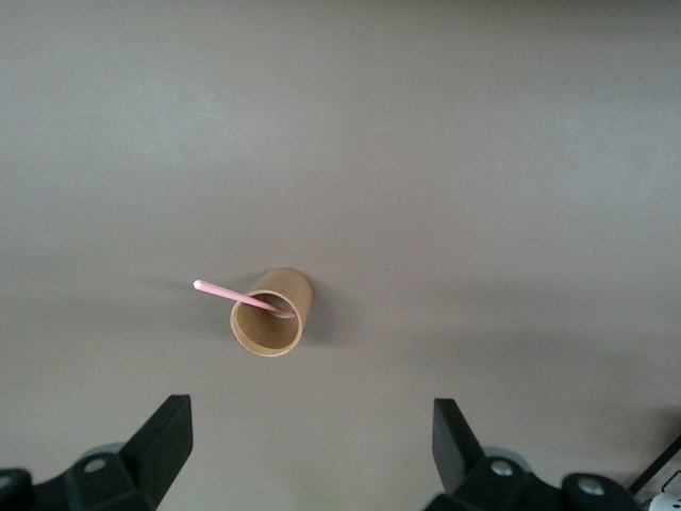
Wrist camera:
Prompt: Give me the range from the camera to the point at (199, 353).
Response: Approximately 612 millimeters

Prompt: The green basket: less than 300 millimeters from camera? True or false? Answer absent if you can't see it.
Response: absent

